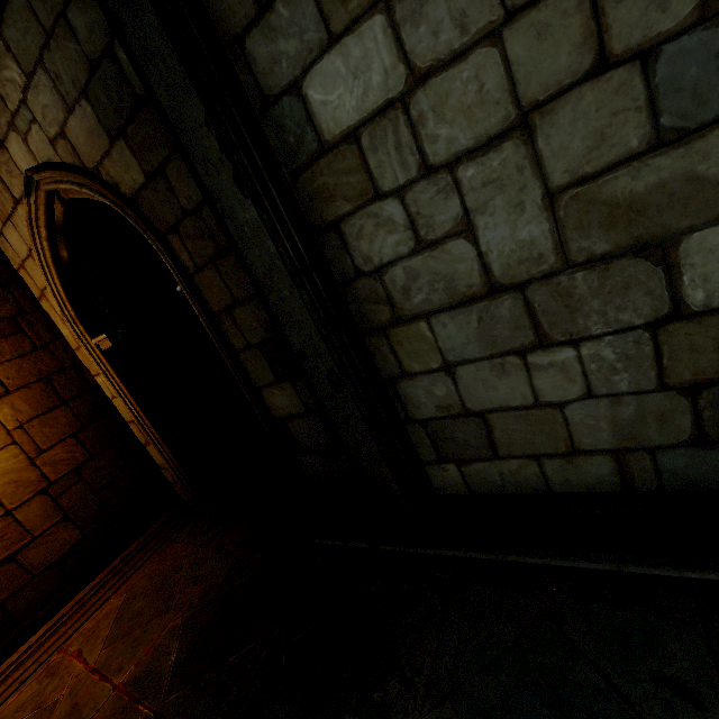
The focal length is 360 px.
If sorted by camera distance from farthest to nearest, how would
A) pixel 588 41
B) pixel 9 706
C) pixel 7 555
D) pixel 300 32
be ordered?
pixel 7 555, pixel 9 706, pixel 300 32, pixel 588 41

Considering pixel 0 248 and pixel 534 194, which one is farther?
pixel 0 248

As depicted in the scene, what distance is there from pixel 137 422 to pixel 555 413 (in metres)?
4.55

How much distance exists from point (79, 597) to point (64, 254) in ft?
12.0

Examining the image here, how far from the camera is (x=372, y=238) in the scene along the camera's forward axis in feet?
7.07

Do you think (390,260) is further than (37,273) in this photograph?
No

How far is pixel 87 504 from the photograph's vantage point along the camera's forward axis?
4.17 meters

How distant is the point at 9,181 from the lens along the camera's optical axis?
11.2ft

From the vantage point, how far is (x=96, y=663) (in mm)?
3156

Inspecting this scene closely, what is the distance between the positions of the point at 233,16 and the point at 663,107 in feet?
6.96

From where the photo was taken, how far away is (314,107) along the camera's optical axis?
1.96 m

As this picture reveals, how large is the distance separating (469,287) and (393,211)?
1.97 ft

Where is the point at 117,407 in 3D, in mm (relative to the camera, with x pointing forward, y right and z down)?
(4613, -3107, 613)

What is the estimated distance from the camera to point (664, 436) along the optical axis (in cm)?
194

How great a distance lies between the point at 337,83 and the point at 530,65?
3.02ft

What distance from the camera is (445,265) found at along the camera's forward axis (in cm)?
204

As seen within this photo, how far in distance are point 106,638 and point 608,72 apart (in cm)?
543

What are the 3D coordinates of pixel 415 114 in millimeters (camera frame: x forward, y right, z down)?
(1770, 274, -1208)

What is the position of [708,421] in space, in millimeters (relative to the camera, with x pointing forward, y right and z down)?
(1817, 1763, 315)

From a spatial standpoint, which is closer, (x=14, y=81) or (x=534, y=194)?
(x=534, y=194)

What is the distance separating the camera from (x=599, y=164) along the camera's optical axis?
1557mm

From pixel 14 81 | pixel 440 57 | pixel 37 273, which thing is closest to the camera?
pixel 440 57

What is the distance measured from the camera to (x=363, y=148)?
194 cm
